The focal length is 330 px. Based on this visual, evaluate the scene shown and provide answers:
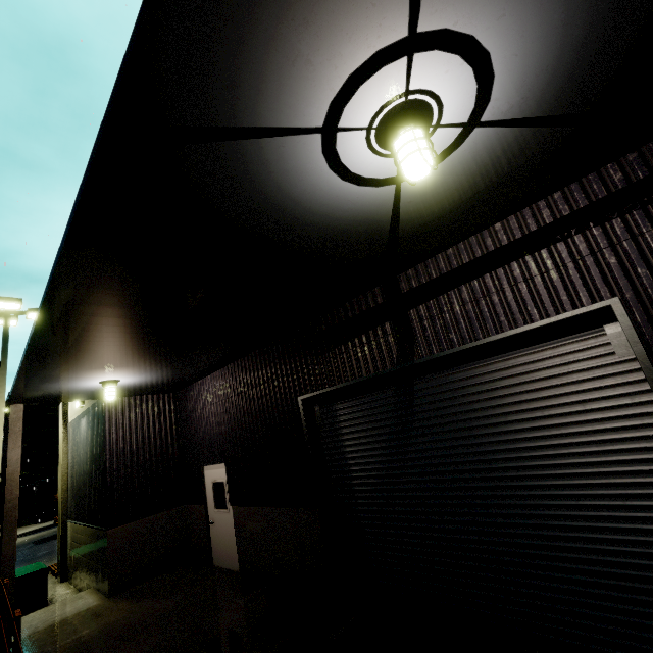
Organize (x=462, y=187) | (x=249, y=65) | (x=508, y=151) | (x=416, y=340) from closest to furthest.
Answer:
(x=249, y=65)
(x=508, y=151)
(x=462, y=187)
(x=416, y=340)

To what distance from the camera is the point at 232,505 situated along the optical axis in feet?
26.1

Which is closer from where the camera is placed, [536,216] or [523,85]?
[523,85]

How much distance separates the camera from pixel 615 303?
3.29 meters

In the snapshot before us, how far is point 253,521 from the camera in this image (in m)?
7.39

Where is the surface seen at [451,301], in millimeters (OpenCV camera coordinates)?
(1727, -345, 4512)

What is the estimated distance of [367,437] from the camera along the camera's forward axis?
18.7 ft

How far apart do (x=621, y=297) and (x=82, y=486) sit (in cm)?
1425

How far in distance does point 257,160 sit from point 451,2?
4.74 feet

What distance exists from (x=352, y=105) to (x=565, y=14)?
50.7 inches

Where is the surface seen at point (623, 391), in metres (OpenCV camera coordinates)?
(3.15, 0.69, 3.46)

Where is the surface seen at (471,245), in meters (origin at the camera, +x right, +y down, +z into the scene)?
(1.94, -1.08, 4.36)

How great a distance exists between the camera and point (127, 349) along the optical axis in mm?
5758

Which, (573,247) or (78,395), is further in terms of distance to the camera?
(78,395)

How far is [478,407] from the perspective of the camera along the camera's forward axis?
4.46 meters

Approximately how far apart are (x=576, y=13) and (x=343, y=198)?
6.04ft

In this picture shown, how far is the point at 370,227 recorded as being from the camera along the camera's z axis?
3.62 metres

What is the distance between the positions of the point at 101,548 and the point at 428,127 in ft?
38.5

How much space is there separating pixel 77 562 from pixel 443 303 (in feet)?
45.3

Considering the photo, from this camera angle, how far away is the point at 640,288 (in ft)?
10.5

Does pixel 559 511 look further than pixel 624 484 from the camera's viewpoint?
Yes

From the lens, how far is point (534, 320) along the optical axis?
382 cm

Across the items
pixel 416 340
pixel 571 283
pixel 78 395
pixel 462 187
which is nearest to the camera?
pixel 462 187
